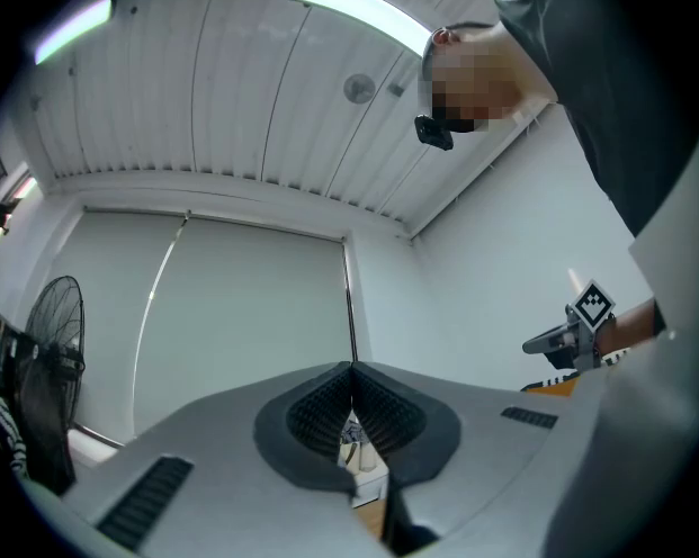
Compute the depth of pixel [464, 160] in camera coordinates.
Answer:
About 146.6 cm
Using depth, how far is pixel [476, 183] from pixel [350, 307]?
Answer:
About 198.9 cm
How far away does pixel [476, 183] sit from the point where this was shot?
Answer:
About 152.5 cm
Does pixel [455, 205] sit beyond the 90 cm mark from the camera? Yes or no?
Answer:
Yes
